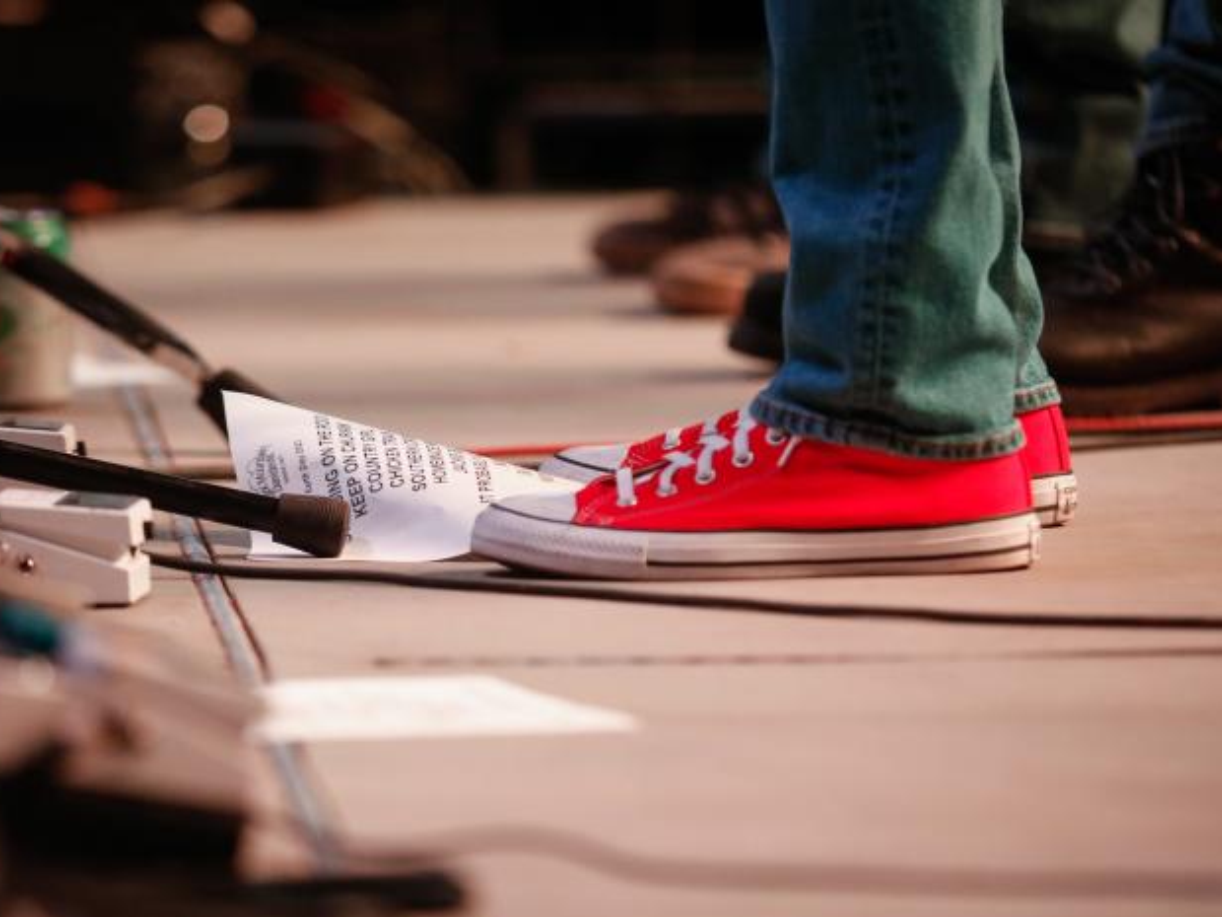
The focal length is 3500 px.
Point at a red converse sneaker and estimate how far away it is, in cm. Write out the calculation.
Pixel: (773, 511)
Edge pixels: (474, 523), (1029, 503)
Apparent span = √((1029 − 474)² + (523 − 503)²) = 555 px
Real span ≈ 27.9 cm
Distance from the camera = focal length × real span / apparent span = 3500 × 27.9 / 555 = 175.9 cm
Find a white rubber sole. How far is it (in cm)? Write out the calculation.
Pixel: (753, 549)
Edge pixels: (474, 549), (1033, 553)
Apparent span = √((1033 − 474)² + (553 − 549)²) = 559 px
Real span ≈ 28.1 cm
Distance from the camera = focal length × real span / apparent span = 3500 × 28.1 / 559 = 175.9 cm
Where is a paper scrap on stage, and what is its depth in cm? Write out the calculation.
Pixel: (369, 478)
Edge pixels: (231, 442), (574, 490)
Apparent span = √((574 − 231)² + (490 − 442)²) = 346 px
Real span ≈ 18.1 cm
Distance from the camera = focal length × real span / apparent span = 3500 × 18.1 / 346 = 183.1 cm
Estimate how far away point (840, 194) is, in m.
1.701
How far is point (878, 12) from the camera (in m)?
1.649
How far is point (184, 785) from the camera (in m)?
1.254
